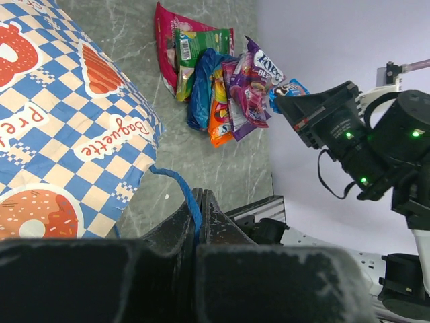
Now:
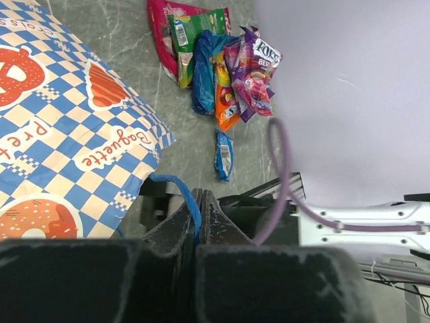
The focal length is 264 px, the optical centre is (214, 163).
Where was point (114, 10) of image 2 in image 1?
[121, 15]
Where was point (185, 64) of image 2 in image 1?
[185, 79]
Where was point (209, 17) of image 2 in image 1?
[215, 36]
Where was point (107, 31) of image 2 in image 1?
[111, 36]
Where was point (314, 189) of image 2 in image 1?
[295, 214]
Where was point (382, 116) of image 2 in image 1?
hidden
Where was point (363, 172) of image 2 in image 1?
[344, 204]
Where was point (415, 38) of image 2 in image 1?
[404, 84]
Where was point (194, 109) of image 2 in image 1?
[188, 123]
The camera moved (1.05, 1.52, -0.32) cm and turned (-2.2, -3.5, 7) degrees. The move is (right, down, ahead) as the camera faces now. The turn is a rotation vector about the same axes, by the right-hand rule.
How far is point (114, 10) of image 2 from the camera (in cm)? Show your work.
Same point in image 1: (121, 15)
Lens distortion: small
With the camera's turn undone = (121, 15) rotated by (2.2, 3.5, -7) degrees = (119, 16)
Disparity in y = 16 - 10 = 6 px, too small to triangulate
Depth by eye ≈ 48.2 cm
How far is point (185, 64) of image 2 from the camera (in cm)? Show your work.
Same point in image 1: (185, 79)
Lens distortion: small
With the camera's turn undone = (185, 79) rotated by (2.2, 3.5, -7) degrees = (190, 71)
Disparity in y = 71 - 64 = 7 px, too small to triangulate
Depth by eye ≈ 52.3 cm
